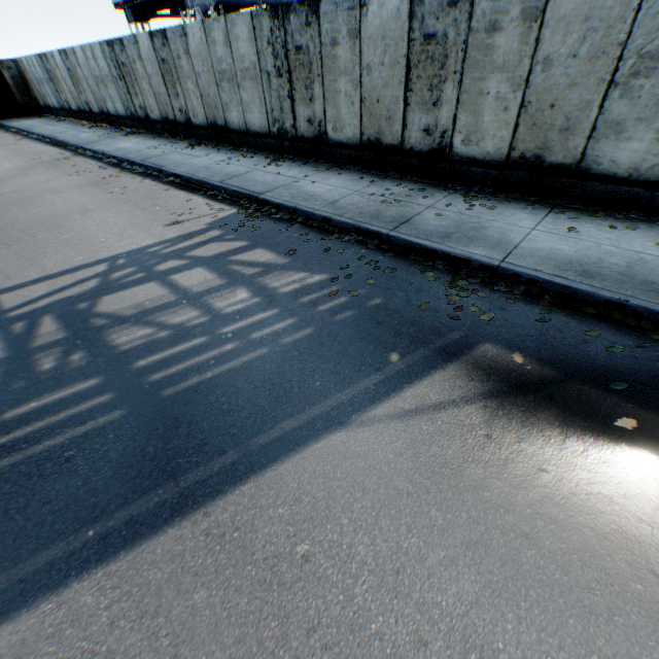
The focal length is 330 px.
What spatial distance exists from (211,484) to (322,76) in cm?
955

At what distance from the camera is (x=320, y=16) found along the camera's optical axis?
25.0ft

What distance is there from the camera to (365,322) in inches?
169

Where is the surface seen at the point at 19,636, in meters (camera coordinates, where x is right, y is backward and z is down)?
(-1.98, -2.11, 1.96)

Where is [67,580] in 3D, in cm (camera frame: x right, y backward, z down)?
(-185, -232, 177)

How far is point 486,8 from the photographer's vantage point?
18.6ft

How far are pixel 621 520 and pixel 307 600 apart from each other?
2.31 meters

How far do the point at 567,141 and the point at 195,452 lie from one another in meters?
7.60

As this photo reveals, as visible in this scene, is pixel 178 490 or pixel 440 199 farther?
pixel 440 199

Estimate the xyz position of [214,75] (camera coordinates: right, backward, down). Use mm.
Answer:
(-3808, -10930, -8419)

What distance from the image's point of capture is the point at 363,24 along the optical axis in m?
7.09

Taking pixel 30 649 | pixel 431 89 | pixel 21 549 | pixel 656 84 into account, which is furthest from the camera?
pixel 431 89

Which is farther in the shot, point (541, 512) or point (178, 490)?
point (178, 490)

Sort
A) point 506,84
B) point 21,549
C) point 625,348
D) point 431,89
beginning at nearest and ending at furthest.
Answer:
point 21,549
point 625,348
point 506,84
point 431,89

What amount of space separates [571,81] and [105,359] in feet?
26.9

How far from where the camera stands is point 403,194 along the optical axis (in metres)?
7.27

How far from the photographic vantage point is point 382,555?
232cm

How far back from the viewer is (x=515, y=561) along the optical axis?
7.36 feet

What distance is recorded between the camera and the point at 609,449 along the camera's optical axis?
2.80m

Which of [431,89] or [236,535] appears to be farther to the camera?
[431,89]

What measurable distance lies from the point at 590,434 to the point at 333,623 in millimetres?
2606

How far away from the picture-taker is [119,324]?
15.0 ft

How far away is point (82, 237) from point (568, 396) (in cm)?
893
